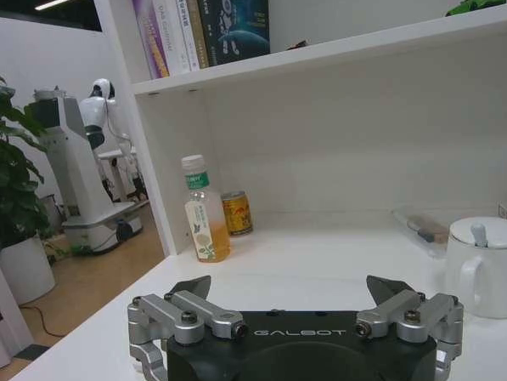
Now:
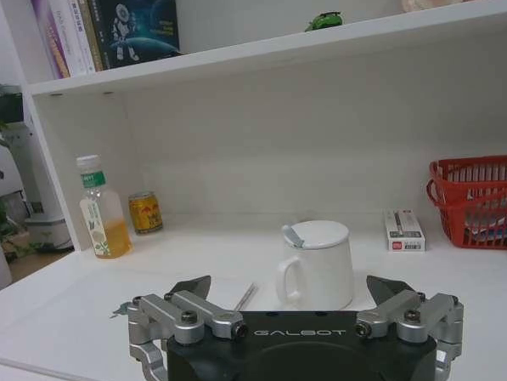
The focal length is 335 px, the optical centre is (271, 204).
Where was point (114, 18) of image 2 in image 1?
[220, 10]
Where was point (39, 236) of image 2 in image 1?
[79, 239]
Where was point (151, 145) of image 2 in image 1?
[233, 143]
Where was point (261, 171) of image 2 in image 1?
[356, 167]
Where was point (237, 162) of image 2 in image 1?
[328, 158]
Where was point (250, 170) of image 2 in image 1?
[343, 166]
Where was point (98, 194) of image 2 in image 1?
[202, 195]
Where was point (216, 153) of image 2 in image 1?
[306, 149]
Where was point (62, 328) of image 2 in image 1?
hidden
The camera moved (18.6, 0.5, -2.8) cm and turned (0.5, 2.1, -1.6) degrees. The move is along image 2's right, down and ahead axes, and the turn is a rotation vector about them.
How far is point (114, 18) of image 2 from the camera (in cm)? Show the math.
Match in image 1: (220, 10)
Lens distortion: small
Without the rotation = (220, 10) rotated by (-0.5, -2.1, 1.6) degrees = (213, 11)
Parallax in x = 213 - 114 = 99 px
Pixels from centre = 213 - 271 = -58 px
Depth = (focal length * move right - pixels from centre * move ahead) / parallax = (335 * 18.6 - (-58) * (-2.8)) / 99 = (6231 - 162.4) / 99 = 6068.6 / 99 = 61.3 cm
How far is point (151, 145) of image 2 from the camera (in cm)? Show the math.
Match in image 1: (233, 143)
Lens distortion: small
Without the rotation = (233, 143) rotated by (-0.5, -2.1, 1.6) degrees = (222, 145)
Parallax in x = 222 - 151 = 71 px
Pixels from centre = 222 - 271 = -49 px
Depth = (focal length * move right - pixels from centre * move ahead) / parallax = (335 * 18.6 - (-49) * (-2.8)) / 71 = (6231 - 137.2) / 71 = 6093.8 / 71 = 85.8 cm
